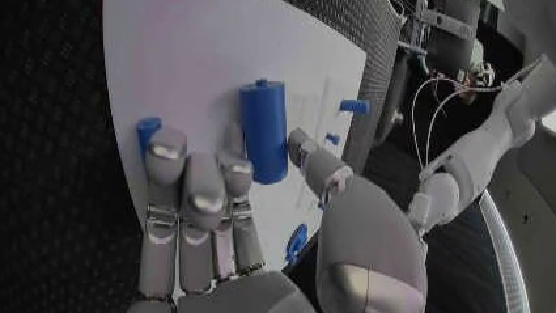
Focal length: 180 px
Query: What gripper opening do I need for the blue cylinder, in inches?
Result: 1.3in, roughly.
